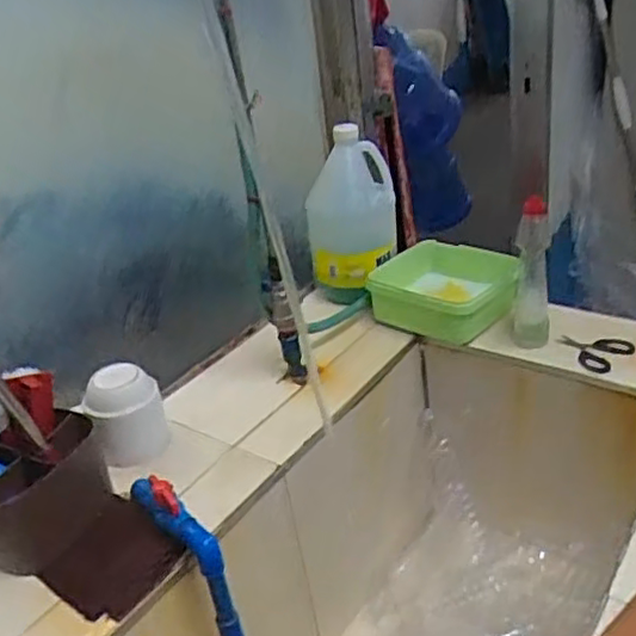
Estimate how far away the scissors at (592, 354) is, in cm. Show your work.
Edge pixels: (558, 342), (635, 346)
True size parallel to the image plane ≈ 11.1 cm
Size in the image = sqrt((635 - 558)^2 + (346 - 342)^2) = 77 px
Focal length ≈ 730 px
Distance = focal length * true size / size in the image = 730 * 11.1 / 77 = 105.2 cm
